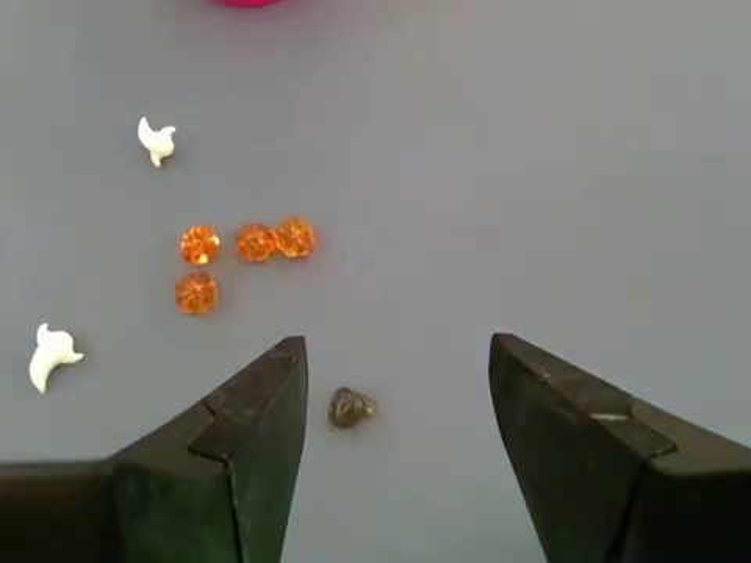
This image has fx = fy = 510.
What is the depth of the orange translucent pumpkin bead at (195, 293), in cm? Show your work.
Actual span: about 2.3 cm
Endpoints: (176, 293), (218, 293)
Span in the image = 218 - 176 = 42 px
Distance = focal length * actual span / span in the image = 510 * 2.3 / 42 = 27.9 cm
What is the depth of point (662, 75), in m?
0.36
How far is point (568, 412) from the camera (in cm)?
7.3
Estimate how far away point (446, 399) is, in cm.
27.0
